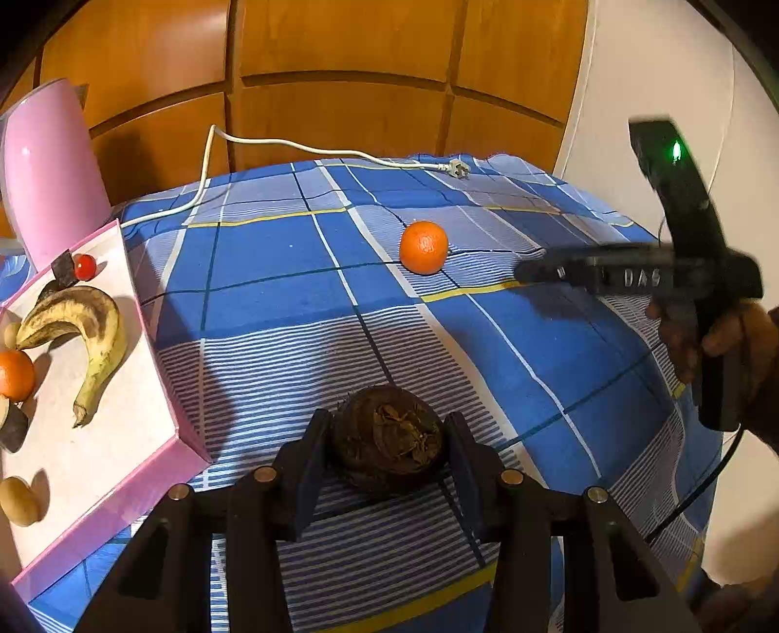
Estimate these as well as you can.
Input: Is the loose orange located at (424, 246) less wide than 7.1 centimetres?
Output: yes
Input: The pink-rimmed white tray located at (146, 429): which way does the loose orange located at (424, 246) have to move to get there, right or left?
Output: left
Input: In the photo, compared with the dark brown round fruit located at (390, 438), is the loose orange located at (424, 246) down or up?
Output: up
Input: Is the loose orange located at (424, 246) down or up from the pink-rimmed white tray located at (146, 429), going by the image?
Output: up
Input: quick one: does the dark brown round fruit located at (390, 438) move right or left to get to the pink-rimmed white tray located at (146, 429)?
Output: left
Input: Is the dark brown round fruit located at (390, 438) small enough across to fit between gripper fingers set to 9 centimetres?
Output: yes
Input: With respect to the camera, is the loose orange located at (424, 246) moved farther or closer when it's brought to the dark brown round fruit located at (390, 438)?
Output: closer
